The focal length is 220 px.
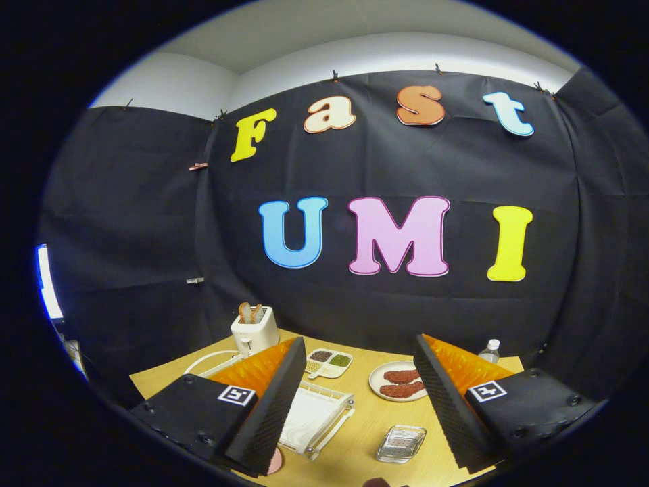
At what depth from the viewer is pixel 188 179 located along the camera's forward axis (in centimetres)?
106.5

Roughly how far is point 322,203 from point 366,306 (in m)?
0.473

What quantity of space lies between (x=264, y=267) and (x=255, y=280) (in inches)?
4.00

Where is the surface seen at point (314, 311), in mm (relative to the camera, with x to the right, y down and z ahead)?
(-47, 315, 866)

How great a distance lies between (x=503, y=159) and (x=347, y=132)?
0.627 meters

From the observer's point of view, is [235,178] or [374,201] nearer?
[374,201]

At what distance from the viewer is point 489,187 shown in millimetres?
588

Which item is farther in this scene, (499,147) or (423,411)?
(499,147)

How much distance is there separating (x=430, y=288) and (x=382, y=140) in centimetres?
65.2

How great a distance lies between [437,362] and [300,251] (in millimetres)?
807

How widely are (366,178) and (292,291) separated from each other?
1.959 ft

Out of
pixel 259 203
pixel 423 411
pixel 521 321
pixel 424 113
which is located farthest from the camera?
pixel 259 203

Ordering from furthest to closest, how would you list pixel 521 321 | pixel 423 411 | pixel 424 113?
1. pixel 424 113
2. pixel 521 321
3. pixel 423 411

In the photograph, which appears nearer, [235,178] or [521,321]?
[521,321]

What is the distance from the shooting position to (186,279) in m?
1.009

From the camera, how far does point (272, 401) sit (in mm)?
70

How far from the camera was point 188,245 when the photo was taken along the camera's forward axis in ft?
3.440

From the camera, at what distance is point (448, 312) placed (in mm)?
641

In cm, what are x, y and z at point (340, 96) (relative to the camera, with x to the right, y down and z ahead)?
(3.5, -79.4, 82.3)

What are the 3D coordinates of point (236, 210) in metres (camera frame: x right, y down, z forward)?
(-0.448, -0.189, 1.047)

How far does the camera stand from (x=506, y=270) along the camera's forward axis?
22.09 inches

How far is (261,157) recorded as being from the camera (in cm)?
99.3

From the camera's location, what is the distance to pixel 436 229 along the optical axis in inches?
26.10
